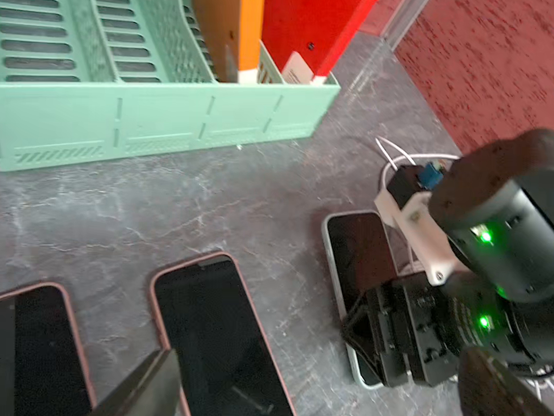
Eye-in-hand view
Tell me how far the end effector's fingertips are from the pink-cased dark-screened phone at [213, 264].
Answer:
23.6 cm
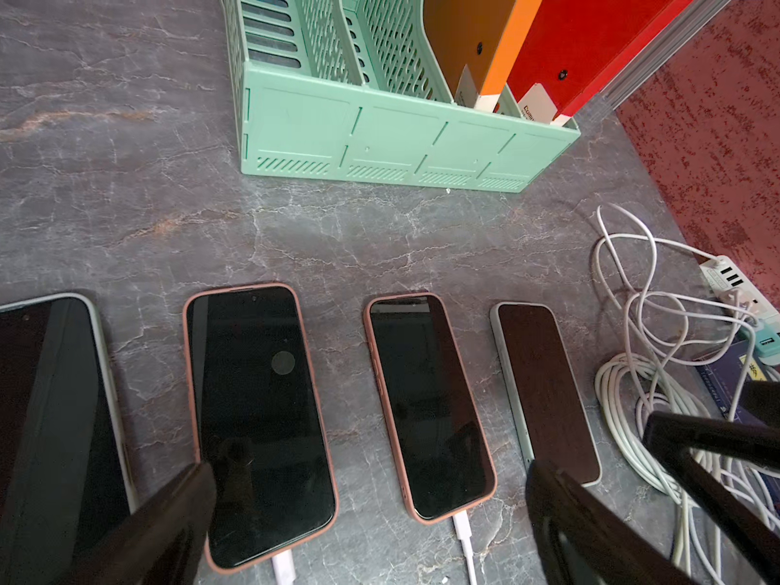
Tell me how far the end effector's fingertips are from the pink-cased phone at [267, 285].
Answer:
16.5 cm
